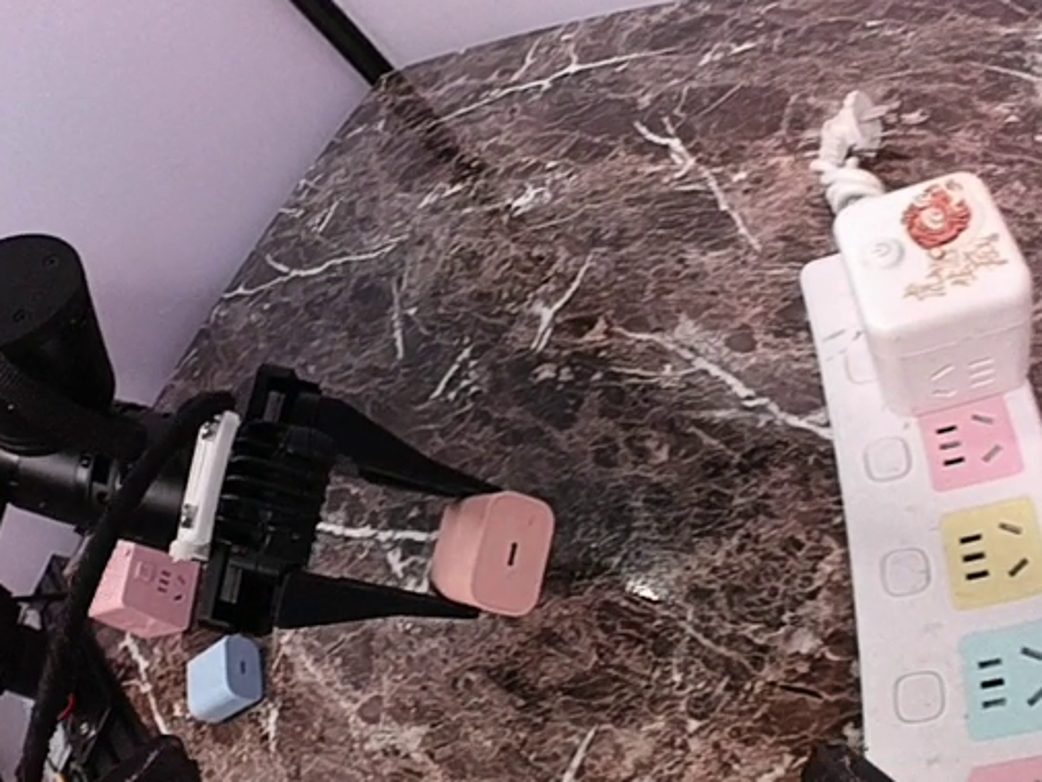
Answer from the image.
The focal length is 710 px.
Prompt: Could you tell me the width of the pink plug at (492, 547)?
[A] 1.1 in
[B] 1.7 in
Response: B

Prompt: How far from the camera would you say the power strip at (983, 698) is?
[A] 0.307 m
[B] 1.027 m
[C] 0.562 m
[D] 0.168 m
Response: D

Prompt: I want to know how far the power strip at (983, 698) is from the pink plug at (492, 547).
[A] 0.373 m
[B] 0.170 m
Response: B

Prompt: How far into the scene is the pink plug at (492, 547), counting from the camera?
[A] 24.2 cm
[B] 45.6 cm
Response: A

